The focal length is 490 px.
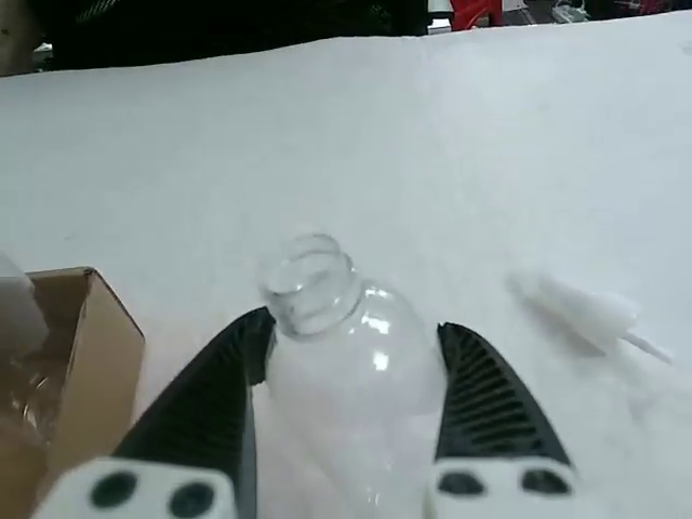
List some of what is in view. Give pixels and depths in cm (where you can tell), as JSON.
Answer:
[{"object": "box", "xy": [88, 336], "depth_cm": 17.6}, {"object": "clear bottle", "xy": [351, 369]}]

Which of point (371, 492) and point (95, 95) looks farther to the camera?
point (95, 95)

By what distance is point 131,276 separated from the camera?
267 mm

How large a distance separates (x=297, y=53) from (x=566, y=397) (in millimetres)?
346

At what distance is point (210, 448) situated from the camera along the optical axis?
0.278 feet

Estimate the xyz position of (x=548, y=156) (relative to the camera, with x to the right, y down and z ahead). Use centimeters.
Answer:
(12.6, -6.8, 31.9)

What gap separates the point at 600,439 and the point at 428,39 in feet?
1.153

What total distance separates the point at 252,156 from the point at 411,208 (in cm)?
11.8

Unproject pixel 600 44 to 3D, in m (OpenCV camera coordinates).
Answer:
(0.206, -0.181, 0.411)

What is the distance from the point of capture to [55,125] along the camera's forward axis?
36.5 centimetres

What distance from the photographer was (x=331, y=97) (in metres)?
0.374

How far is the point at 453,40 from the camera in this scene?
42.4cm

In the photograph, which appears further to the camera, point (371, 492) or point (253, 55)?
point (253, 55)

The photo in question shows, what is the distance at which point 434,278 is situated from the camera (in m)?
0.258

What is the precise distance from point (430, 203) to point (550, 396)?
13.0 cm

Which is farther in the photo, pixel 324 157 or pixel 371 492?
pixel 324 157

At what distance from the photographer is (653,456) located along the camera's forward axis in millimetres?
198

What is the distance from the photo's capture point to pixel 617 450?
0.200m
